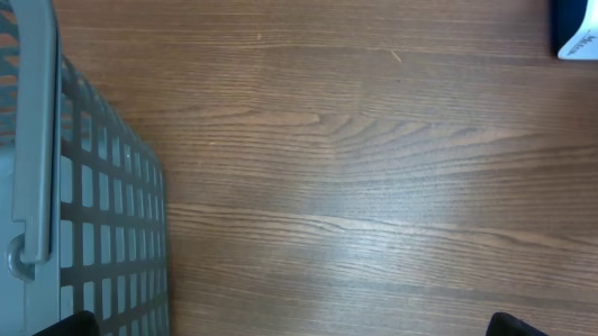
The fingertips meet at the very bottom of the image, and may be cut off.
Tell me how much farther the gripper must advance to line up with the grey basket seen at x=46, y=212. about 7 centimetres
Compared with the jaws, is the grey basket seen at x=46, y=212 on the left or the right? left
